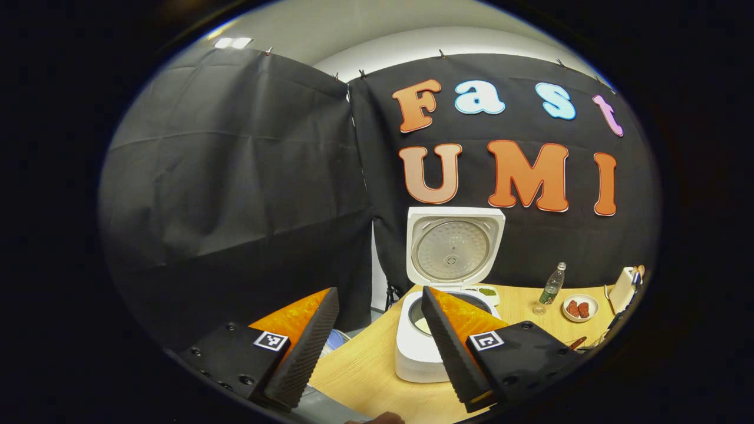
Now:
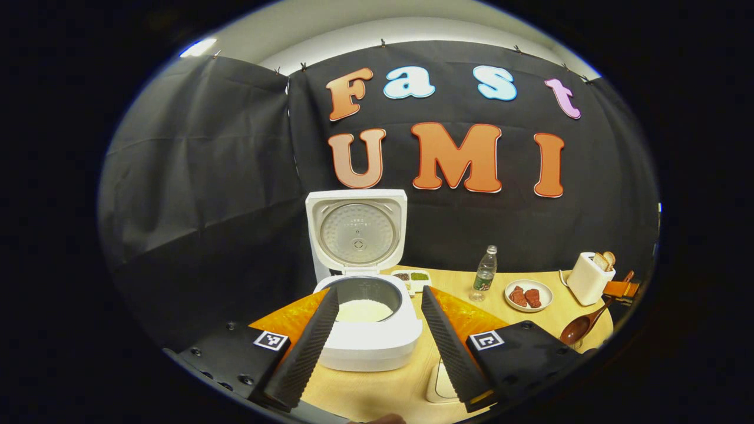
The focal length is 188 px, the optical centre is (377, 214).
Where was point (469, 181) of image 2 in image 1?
[540, 200]
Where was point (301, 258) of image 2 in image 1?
[361, 271]
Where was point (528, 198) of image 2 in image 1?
[588, 217]
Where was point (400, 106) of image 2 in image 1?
[472, 122]
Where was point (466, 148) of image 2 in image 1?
[539, 167]
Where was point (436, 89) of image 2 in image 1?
[506, 106]
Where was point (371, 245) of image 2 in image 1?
[463, 262]
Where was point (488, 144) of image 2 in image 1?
[558, 164]
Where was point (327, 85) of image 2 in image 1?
[394, 94]
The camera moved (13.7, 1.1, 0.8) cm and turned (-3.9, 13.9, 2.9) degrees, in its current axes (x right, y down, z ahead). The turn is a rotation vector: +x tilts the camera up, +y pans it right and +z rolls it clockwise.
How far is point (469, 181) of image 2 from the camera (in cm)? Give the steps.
In image 1: (540, 200)
Lens distortion: too large to triangulate
Depth by eye ≈ 65.9 cm
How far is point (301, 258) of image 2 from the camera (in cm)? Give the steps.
In image 1: (361, 271)
Lens distortion: too large to triangulate
Depth by eye ≈ 111.0 cm
